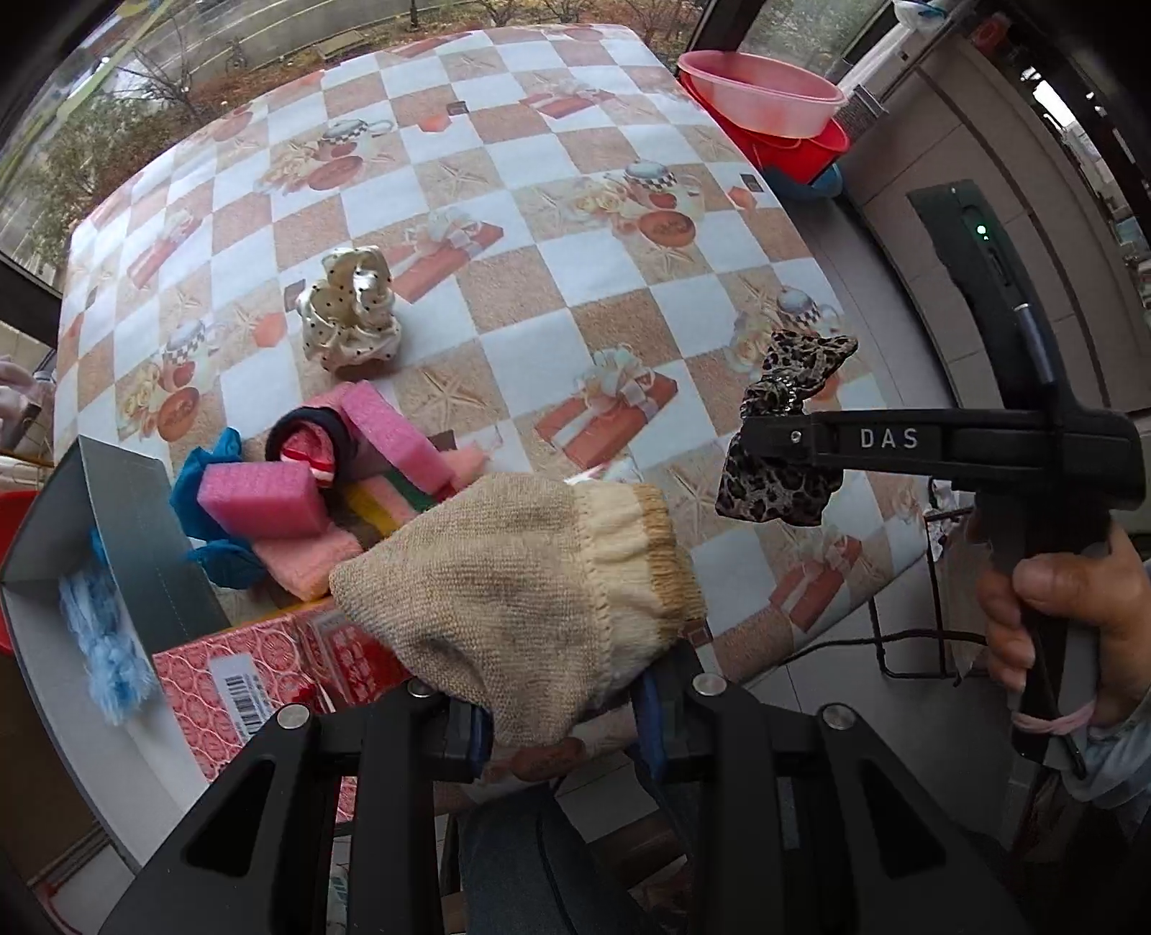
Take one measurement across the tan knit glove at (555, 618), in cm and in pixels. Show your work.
Real span: about 5.2 cm
Edge pixels: (454, 496), (617, 692)
Span in the image = sqrt((617 - 454)^2 + (692 - 496)^2) = 255 px
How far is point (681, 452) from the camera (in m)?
0.297
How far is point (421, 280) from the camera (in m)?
0.281
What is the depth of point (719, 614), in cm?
28.5
